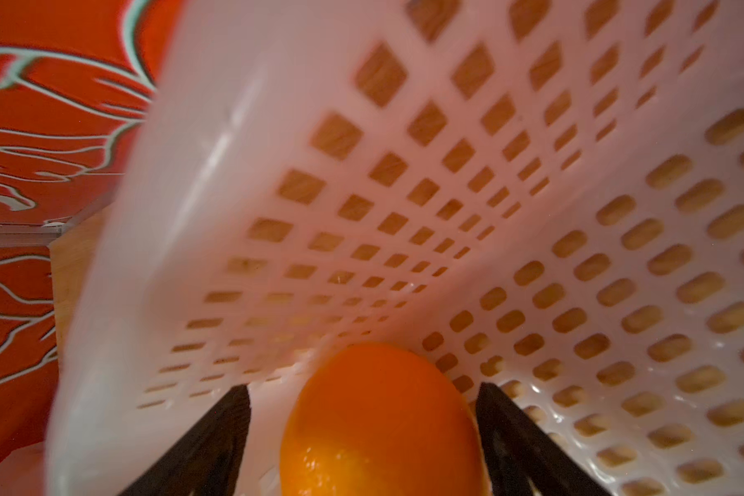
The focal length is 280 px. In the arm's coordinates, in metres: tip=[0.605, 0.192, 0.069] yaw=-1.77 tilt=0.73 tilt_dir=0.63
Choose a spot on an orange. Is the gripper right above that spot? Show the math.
Orange: at (380, 429)
Going straight down, the gripper lands at: (366, 400)
Error right in the image ≈ 0.011 m
Error up in the image ≈ -0.002 m
Image right, in the arm's axes = (cos(yaw), sin(yaw)) = (cos(-1.77), sin(-1.77)) = (-0.198, -0.980)
Image up, in the arm's axes = (-sin(yaw), cos(yaw)) = (0.980, -0.198)
Move = error right * image right + error up * image up = 0.011 * (-0.198, -0.980) + (-0.002) * (0.980, -0.198) = (-0.004, -0.010) m
Target = tip + move = (0.605, 0.192) + (-0.004, -0.010) = (0.601, 0.182) m
Distance to move = sqrt((-0.004)^2 + (-0.010)^2) = 0.011 m
Lined up (within 0.02 m)? 0.011 < 0.02, so yes
